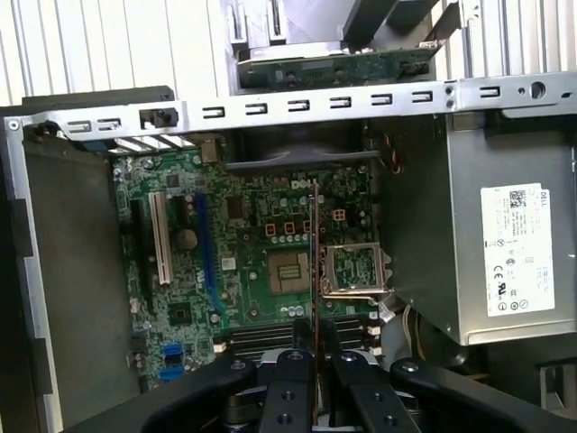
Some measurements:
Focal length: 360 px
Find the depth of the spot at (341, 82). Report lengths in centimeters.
32.4 cm.
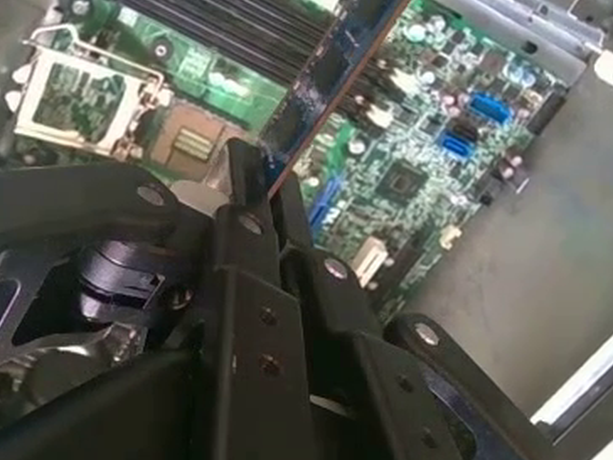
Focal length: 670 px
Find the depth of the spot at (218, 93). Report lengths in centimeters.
33.7 cm.
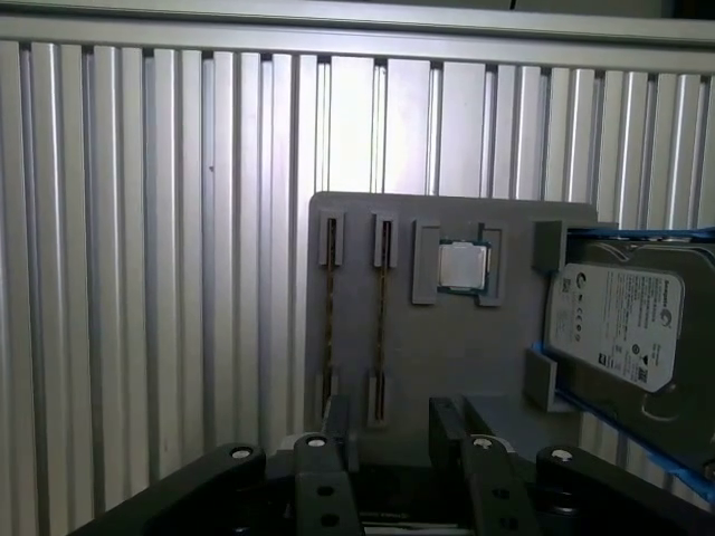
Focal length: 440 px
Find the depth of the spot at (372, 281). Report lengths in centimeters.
30.9 cm.
